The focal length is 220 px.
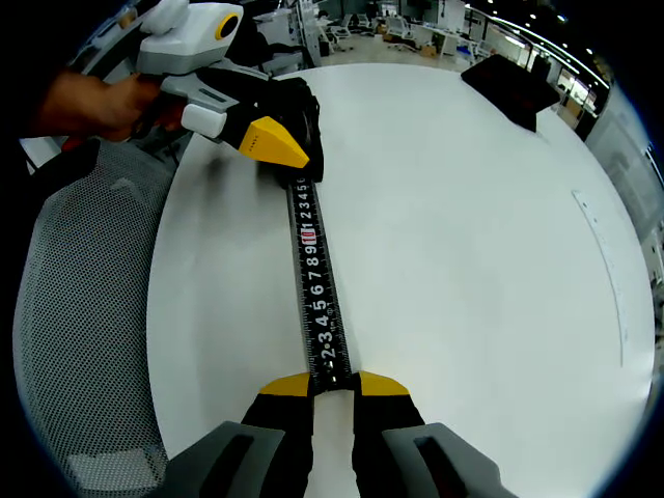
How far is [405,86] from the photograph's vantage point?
0.271 meters

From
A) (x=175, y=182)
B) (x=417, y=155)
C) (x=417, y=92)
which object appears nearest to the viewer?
(x=417, y=155)

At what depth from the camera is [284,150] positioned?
140 millimetres

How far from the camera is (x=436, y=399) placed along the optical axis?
112mm

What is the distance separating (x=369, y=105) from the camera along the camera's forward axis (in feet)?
0.806

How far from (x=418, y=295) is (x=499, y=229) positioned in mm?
104

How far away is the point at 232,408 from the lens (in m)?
0.119

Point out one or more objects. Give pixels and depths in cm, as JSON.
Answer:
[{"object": "blade", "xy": [313, 292], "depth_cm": 12.4}]

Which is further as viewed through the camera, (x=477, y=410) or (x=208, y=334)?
(x=208, y=334)

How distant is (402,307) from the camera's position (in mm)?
139

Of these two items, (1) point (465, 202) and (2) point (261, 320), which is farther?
(1) point (465, 202)

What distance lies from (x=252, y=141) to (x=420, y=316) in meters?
0.169

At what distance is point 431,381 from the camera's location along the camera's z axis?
0.388 feet

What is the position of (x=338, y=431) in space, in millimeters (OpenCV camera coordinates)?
(2, 105, 110)

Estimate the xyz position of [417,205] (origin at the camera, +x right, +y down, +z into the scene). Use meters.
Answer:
(0.069, -0.049, 0.170)

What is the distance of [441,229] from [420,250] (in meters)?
0.028

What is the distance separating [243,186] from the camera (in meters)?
0.199

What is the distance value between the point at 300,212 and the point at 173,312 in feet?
0.461
